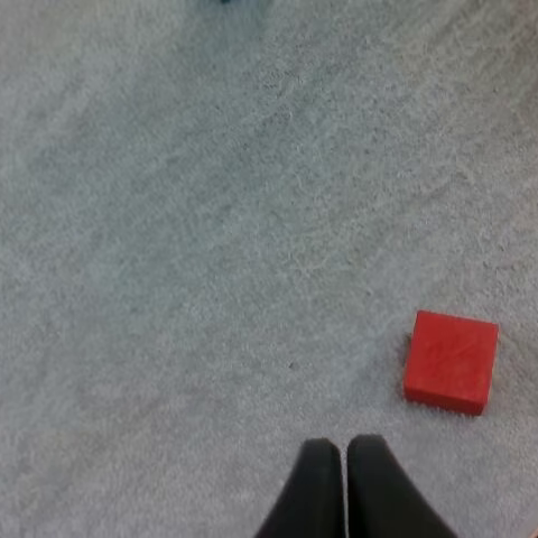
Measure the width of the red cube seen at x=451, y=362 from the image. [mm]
About 40 mm across.
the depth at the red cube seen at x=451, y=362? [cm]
Around 32.4 cm.
